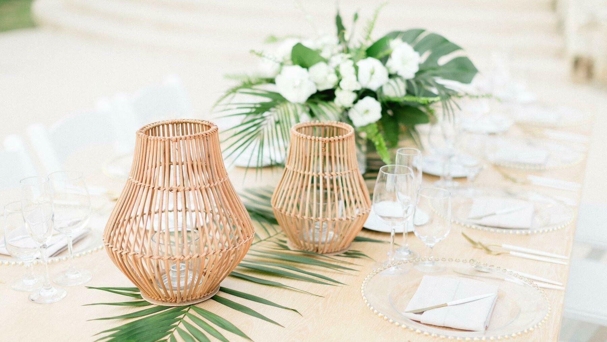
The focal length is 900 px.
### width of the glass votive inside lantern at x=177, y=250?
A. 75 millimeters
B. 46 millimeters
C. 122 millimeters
A. 75 millimeters

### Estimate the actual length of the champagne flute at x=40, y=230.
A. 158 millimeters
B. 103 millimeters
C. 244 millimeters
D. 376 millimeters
C. 244 millimeters

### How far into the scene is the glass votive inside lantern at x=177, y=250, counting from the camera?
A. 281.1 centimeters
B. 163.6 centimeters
B. 163.6 centimeters

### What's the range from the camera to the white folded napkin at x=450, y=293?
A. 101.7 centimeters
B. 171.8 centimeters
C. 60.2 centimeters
B. 171.8 centimeters

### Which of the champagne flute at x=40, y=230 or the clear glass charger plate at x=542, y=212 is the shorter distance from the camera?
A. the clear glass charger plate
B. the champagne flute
B. the champagne flute

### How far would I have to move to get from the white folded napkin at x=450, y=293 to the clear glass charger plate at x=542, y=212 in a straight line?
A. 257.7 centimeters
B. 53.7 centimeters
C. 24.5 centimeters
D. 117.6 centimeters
B. 53.7 centimeters

